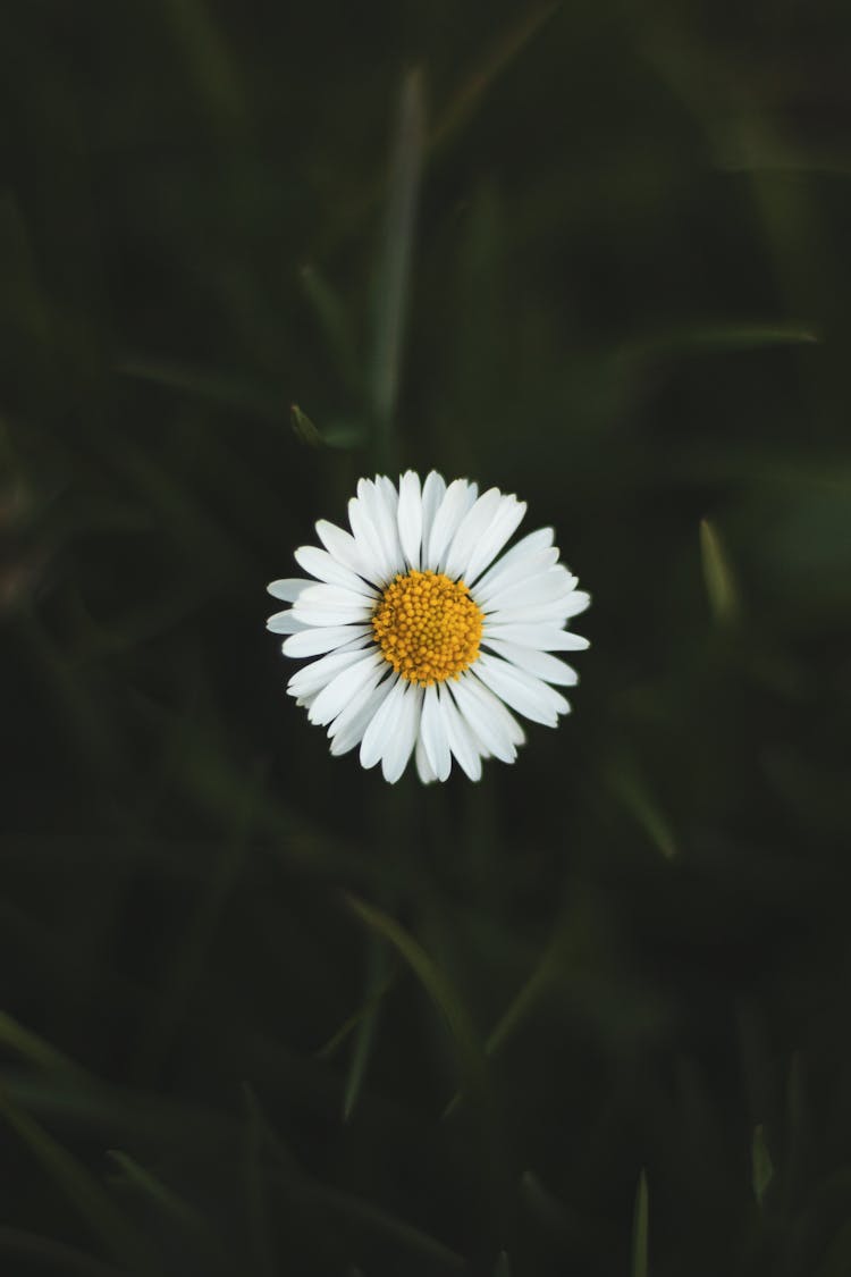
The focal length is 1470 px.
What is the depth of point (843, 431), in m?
0.145
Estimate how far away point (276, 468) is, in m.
0.134
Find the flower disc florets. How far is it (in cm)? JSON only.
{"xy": [428, 627], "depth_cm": 10.2}
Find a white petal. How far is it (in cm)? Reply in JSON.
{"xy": [537, 637], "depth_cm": 10.1}
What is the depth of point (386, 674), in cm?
10.3
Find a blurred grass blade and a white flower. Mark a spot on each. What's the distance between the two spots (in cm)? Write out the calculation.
Blurred grass blade: at (396, 259), depth: about 11.0 cm
White flower: at (429, 626), depth: about 10.2 cm
Difference across the image: about 2.8 cm
Depth difference = 11.0 - 10.2 = 0.8 cm
Total distance = sqrt(difference across the image^2 + depth difference^2) = sqrt(2.8^2 + 0.8^2) = 2.9 cm
